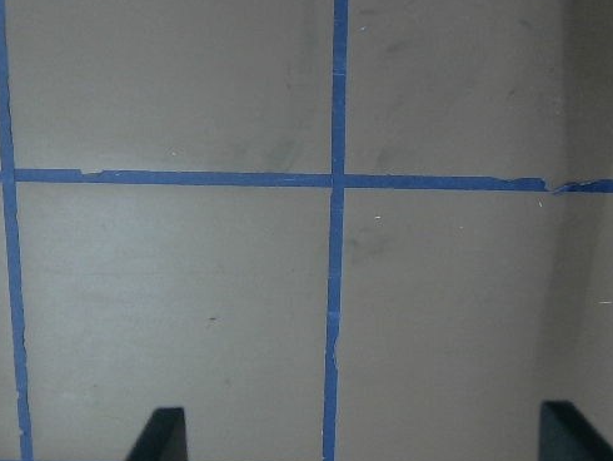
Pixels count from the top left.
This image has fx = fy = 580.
Q1. Please tell me the depth of the spot at [148, 449] as seen from the camera. (in inches)
A1. 5.0

Q2. Please determine whether the spot at [233, 451] is closer to the camera than the spot at [78, 26]. Write 1 for yes and 0 for no.
A2. 0

Q3. How far into the scene is the spot at [422, 336], counting from the camera, in inches?
A3. 17.9

Q4. Find the distance between the spot at [81, 158] and the camera. (in inches)
A4. 17.0

Q5. Estimate how far from the lens the spot at [278, 358] is. (in inches)
A5. 18.2

Q6. If I drew a straight line from the spot at [233, 281] to the spot at [78, 26], how long would it be, in inches?
A6. 8.5

Q7. What's the depth of the spot at [233, 281] in this frame, in inches?
A7. 17.7

